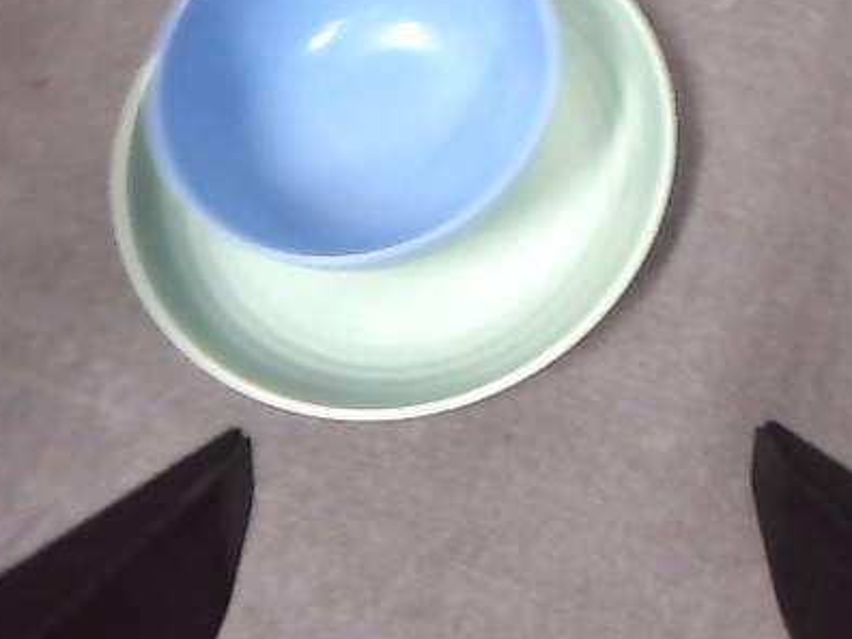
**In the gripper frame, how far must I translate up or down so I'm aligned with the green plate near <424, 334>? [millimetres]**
down 89 mm

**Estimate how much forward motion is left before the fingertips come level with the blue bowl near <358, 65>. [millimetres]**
281 mm

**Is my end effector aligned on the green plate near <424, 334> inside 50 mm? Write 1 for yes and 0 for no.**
0

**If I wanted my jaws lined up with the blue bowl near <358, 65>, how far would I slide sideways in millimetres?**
left 58 mm

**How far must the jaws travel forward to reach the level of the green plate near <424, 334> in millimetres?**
204 mm

